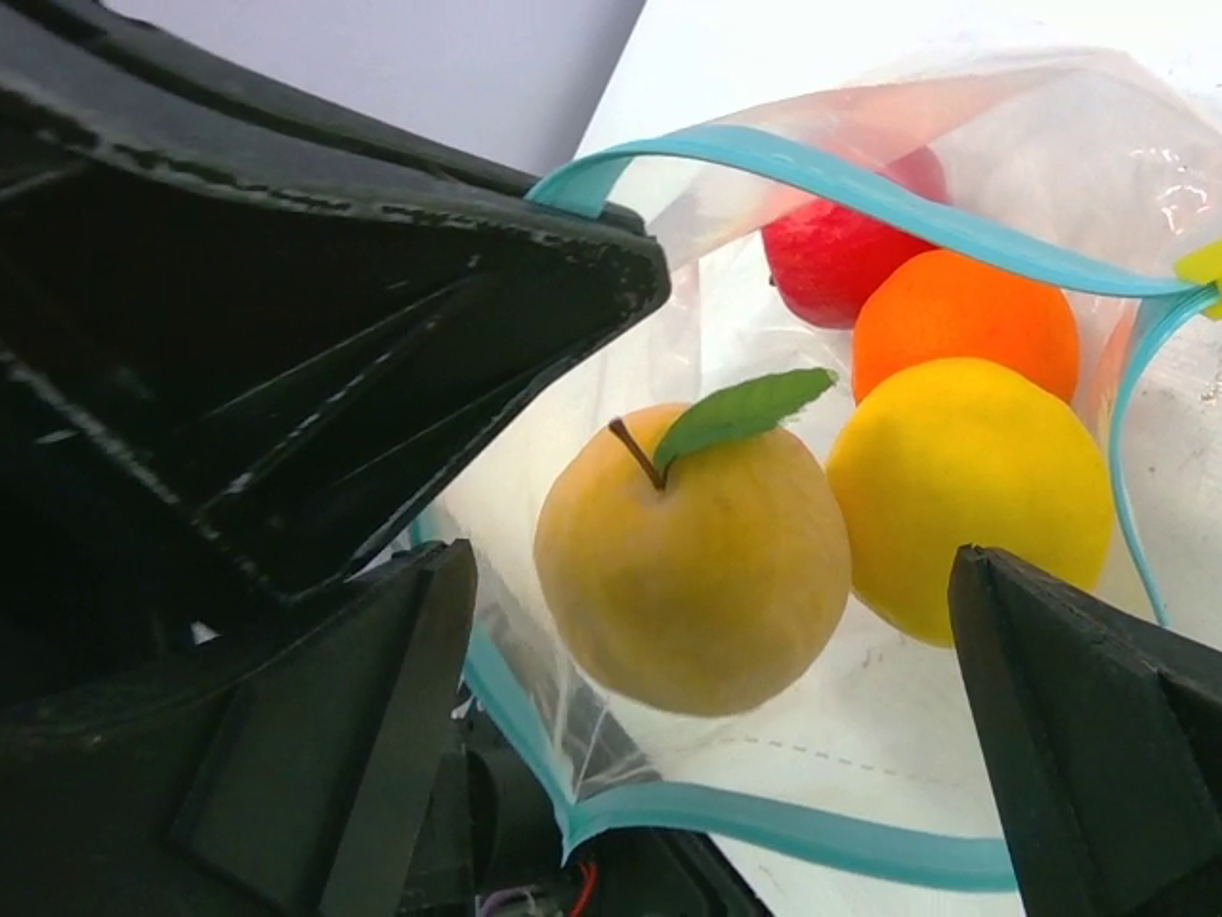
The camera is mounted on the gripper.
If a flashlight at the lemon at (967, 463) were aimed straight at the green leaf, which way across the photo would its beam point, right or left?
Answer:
left
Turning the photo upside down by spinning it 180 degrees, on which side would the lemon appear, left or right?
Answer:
left
